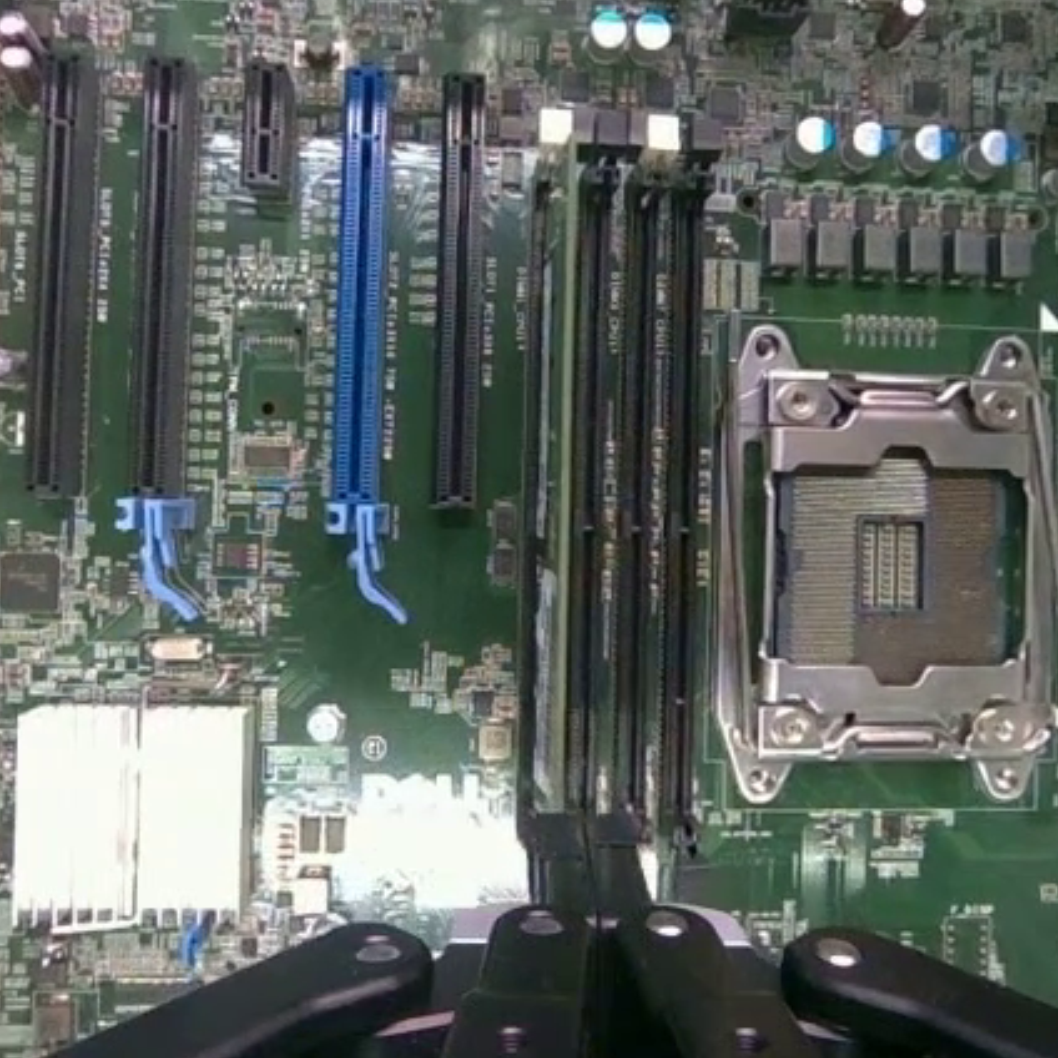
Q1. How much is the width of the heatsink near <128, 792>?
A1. 45 mm or so.

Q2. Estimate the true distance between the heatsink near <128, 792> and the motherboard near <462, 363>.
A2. About 111 mm apart.

